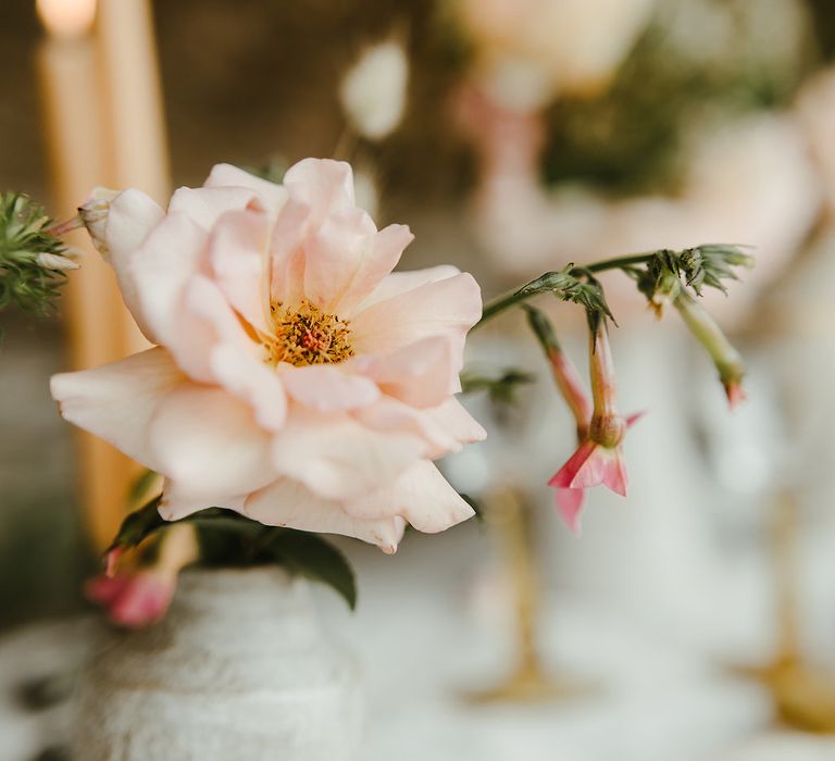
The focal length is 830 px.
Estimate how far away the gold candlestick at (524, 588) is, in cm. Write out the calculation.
Edge pixels: (516, 487), (516, 701)
True size ≈ 14.7 cm
Size in pixels = 701 − 487 = 214 px
Depth = focal length × true size ÷ size in pixels = 830 × 14.7 ÷ 214 = 57.0 cm
